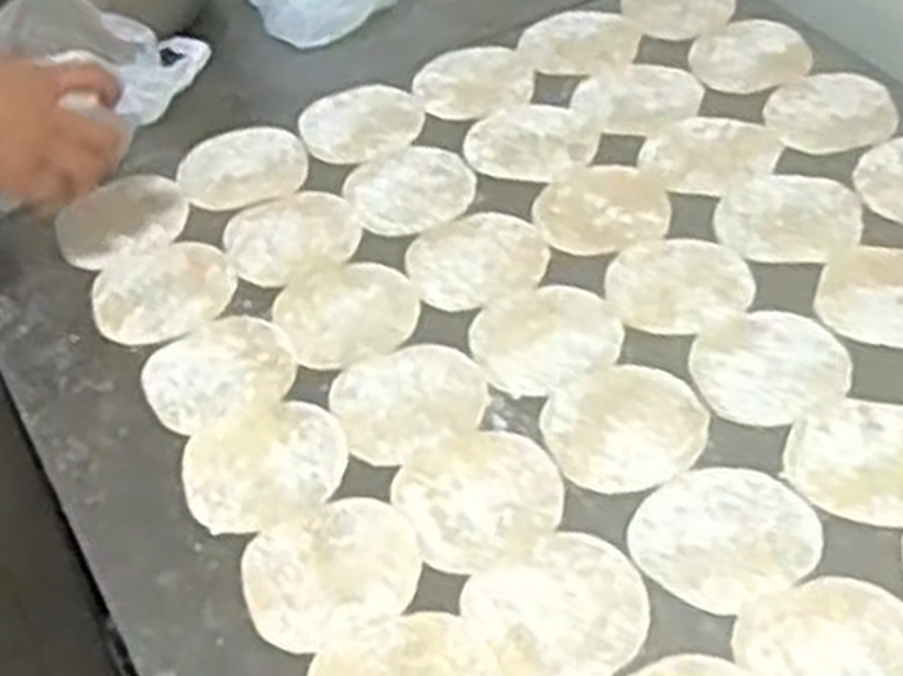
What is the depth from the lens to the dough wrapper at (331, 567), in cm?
65.1
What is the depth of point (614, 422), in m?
0.70
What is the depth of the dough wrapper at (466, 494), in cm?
67.6
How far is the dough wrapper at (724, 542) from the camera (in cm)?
64.8
